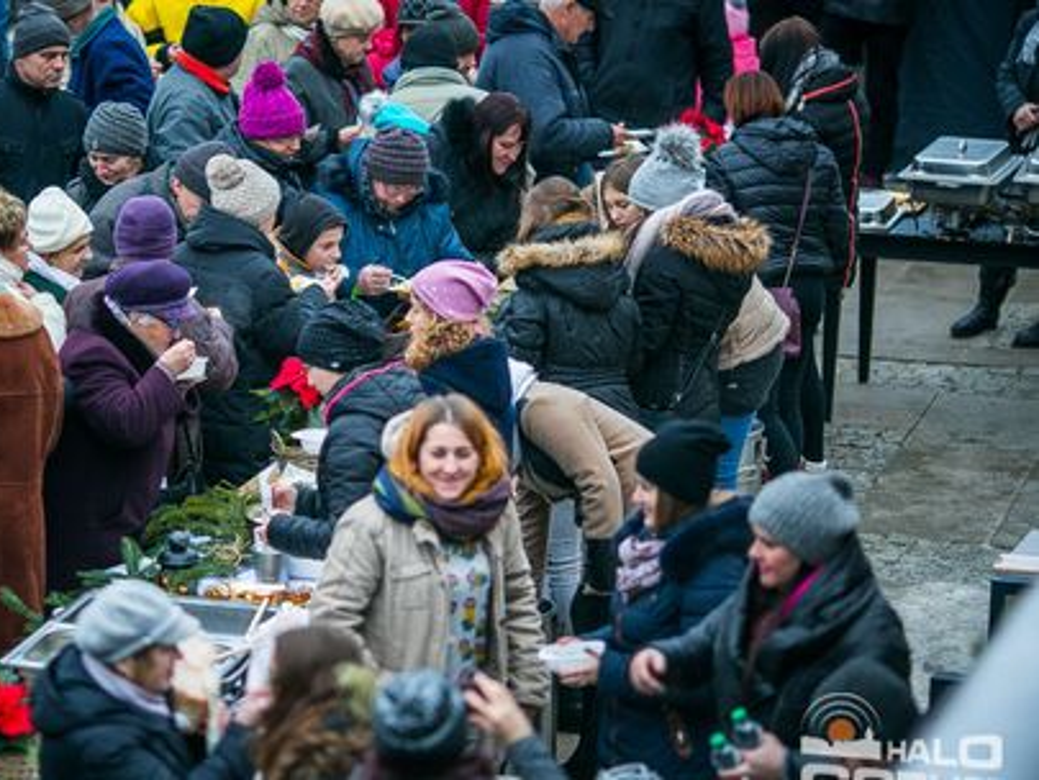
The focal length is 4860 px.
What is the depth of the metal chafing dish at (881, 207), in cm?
2519.5
